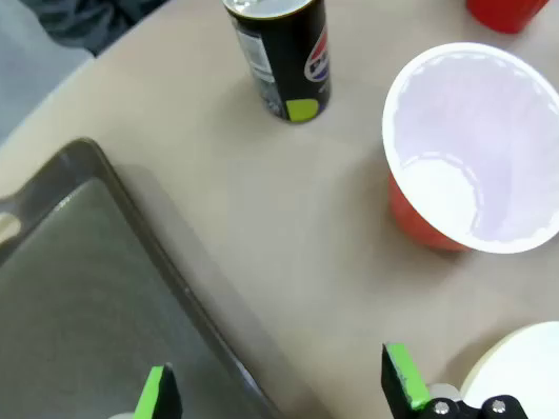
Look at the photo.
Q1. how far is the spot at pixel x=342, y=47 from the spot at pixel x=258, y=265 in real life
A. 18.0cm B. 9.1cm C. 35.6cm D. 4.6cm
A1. A.

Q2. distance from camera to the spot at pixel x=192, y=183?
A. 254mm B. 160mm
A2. A.

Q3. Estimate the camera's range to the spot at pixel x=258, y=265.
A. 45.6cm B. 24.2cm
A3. B.

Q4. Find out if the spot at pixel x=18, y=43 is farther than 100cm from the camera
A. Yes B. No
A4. A.

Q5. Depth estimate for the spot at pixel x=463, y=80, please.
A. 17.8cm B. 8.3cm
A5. A.

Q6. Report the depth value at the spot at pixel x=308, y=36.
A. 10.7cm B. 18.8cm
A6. B.

